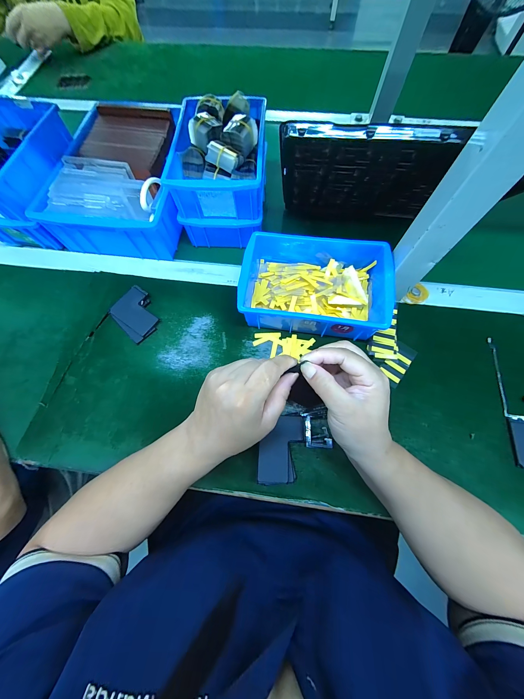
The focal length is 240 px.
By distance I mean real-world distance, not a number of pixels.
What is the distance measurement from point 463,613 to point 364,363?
26.2 cm

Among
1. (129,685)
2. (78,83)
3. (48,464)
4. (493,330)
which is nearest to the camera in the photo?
(129,685)

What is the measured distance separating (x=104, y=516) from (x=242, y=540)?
13.5cm

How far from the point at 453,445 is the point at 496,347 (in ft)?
0.532

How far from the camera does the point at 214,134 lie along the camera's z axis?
0.341m

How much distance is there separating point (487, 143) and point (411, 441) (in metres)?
0.309

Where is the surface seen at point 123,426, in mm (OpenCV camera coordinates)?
(-188, 104, 324)

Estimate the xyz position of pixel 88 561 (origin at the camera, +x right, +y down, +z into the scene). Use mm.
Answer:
(-162, 199, 224)

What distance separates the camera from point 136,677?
14.7cm

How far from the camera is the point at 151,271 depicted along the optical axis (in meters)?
0.410

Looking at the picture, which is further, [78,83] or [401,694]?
[78,83]

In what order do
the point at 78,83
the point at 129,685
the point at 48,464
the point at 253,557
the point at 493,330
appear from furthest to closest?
the point at 78,83, the point at 493,330, the point at 48,464, the point at 253,557, the point at 129,685

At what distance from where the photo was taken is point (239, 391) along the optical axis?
192mm

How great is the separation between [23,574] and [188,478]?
16.0 centimetres

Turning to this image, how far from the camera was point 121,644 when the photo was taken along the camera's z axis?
155 millimetres

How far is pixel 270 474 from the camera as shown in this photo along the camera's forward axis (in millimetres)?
284

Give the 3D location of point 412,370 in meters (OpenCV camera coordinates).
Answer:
(0.213, 0.030, 0.340)

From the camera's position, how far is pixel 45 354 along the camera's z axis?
0.366 m

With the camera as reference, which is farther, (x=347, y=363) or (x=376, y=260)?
(x=376, y=260)

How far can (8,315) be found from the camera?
0.398 m

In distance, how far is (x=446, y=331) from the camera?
36.3 cm

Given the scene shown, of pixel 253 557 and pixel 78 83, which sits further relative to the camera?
pixel 78 83

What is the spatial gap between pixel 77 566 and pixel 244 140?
52.1 cm
